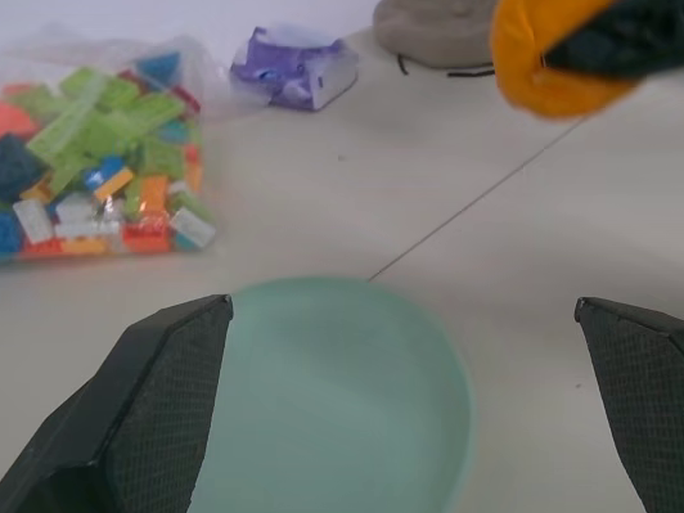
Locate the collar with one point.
This photo doesn't show any collar.

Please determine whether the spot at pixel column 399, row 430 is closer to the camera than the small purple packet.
yes

